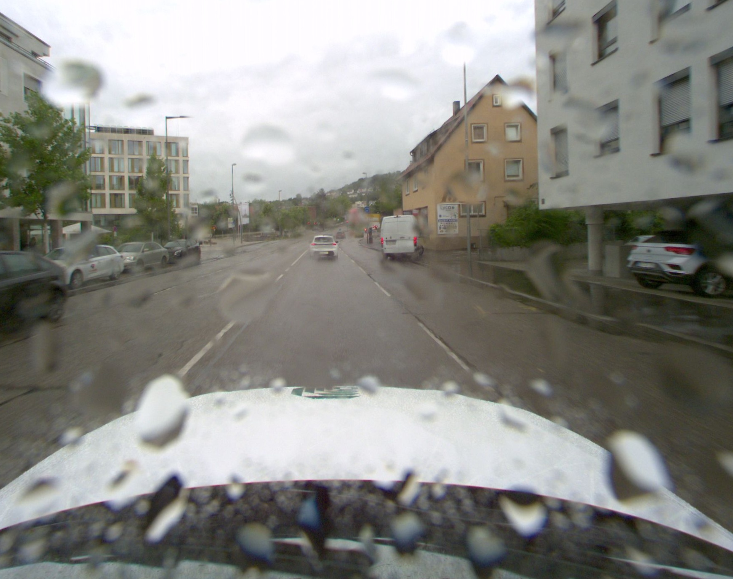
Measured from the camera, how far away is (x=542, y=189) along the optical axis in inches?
636

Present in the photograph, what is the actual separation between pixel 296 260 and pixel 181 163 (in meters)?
62.7

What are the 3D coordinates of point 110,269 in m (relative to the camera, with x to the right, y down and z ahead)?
(-9.89, -0.69, 14.76)

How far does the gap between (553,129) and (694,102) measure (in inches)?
227

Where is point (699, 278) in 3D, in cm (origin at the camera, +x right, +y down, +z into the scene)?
(720, -31, 993)

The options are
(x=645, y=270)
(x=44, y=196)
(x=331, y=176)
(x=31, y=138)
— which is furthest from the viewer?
(x=331, y=176)

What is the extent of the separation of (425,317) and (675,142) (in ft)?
27.3

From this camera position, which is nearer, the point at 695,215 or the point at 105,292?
the point at 105,292

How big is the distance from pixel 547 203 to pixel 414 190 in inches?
857

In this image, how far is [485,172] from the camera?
30.4m

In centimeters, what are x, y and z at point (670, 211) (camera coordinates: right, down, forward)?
(1093, -289, 1603)

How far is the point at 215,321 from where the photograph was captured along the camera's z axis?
7154 mm

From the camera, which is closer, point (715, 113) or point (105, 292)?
point (715, 113)

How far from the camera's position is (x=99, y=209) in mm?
67258

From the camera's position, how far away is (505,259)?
2211 centimetres

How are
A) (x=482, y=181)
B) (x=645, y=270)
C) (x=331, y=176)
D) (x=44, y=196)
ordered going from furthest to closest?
(x=331, y=176) → (x=482, y=181) → (x=44, y=196) → (x=645, y=270)

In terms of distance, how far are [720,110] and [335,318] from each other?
9.29 meters

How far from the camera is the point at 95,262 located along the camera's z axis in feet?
45.2

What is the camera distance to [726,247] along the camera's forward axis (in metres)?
9.97

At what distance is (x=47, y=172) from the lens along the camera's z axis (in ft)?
57.6

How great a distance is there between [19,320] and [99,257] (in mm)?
8580

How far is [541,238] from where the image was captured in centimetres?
2362

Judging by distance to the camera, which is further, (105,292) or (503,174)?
(503,174)
